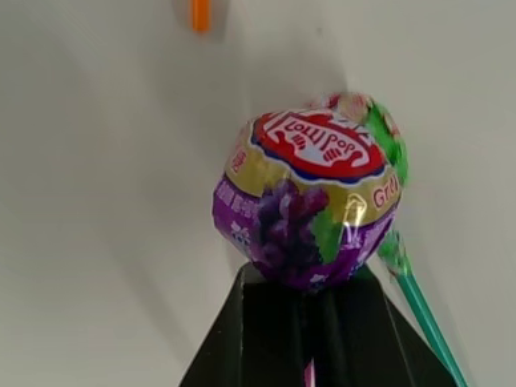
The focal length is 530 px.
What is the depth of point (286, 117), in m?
0.085
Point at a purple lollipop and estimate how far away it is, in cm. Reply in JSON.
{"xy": [310, 200], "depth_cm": 7.5}
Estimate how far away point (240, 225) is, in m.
0.080
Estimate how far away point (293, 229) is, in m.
0.075
